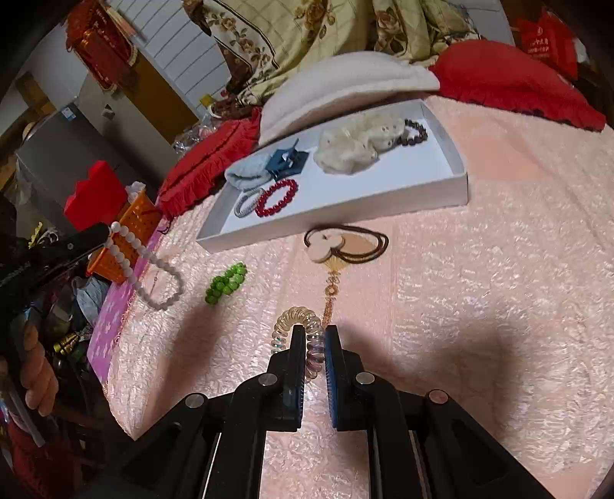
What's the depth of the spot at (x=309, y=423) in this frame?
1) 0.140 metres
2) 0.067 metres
1

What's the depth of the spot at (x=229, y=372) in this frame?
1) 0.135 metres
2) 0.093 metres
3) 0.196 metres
3

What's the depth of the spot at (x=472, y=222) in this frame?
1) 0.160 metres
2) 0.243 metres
1

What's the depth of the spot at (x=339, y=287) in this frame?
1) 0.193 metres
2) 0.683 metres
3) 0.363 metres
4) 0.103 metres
1

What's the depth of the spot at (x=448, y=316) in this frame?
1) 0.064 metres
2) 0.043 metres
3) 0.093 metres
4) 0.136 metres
4

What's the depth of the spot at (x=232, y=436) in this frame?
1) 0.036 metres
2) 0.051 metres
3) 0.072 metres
2

